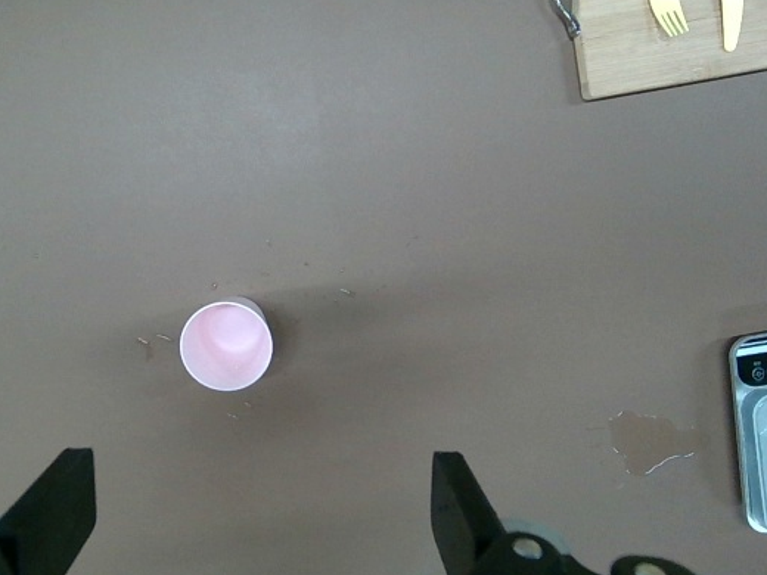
To be level with the pink cup seen at column 227, row 336, the gripper must still advance 38.2cm.
The left/right gap between the gripper fingers and the pink cup seen at column 227, row 336 measures 6.2cm to the left.
